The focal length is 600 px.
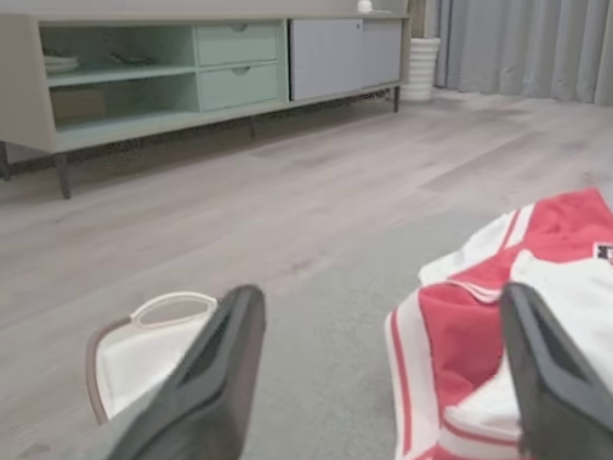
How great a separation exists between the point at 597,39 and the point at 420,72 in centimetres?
110.6

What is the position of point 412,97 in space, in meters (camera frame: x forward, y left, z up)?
(3.413, -0.613, 0.763)

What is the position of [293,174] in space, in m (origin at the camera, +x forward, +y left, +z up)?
(2.066, 0.041, 0.190)

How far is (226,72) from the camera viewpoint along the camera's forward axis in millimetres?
2155

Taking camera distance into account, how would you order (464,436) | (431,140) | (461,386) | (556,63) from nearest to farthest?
(464,436) < (461,386) < (431,140) < (556,63)

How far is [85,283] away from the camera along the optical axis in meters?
1.301

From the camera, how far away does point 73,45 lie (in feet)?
6.635

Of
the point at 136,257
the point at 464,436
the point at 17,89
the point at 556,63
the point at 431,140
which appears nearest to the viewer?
the point at 464,436

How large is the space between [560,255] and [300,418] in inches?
7.05

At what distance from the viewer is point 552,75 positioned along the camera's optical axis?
3.588 meters

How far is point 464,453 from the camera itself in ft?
0.772

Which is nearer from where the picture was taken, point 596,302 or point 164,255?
point 596,302

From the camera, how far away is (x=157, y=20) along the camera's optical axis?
6.259 ft

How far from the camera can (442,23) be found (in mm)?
3916

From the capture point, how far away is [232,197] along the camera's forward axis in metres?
1.841

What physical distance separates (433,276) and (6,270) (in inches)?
48.52

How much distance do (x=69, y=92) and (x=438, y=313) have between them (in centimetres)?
194.2

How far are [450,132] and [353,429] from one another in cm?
252.3

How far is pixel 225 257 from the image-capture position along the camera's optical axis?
1.420 meters

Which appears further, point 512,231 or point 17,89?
point 17,89

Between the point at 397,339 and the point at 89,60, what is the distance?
80.14 inches

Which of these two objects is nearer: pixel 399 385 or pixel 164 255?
pixel 399 385

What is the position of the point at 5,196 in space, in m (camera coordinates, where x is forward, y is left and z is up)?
(1.856, 0.878, 0.098)
